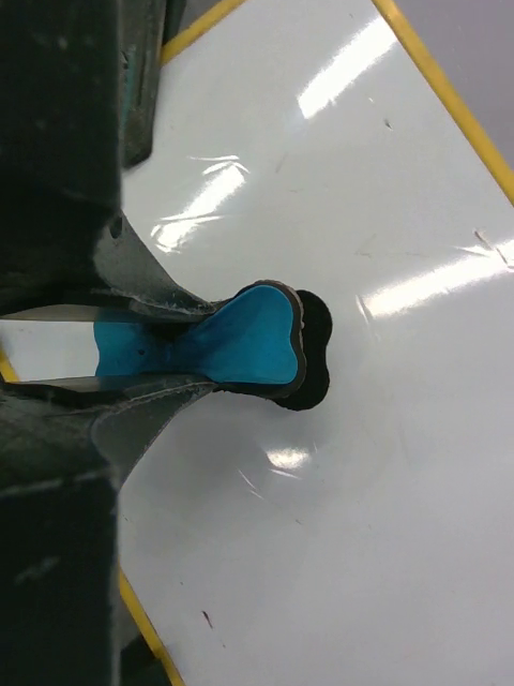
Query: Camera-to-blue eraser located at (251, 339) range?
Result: 5.0 inches.
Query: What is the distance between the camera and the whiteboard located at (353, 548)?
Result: 6.6 inches.
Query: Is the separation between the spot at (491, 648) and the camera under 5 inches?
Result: No.
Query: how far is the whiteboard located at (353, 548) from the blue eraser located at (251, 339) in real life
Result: 3.7 inches.
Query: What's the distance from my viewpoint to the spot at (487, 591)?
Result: 6.2 inches.
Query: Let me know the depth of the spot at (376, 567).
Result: 6.5 inches.
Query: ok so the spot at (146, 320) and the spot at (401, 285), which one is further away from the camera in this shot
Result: The spot at (401, 285).
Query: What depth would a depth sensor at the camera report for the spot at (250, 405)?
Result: 7.0 inches.
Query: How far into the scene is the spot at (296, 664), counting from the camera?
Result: 6.7 inches.
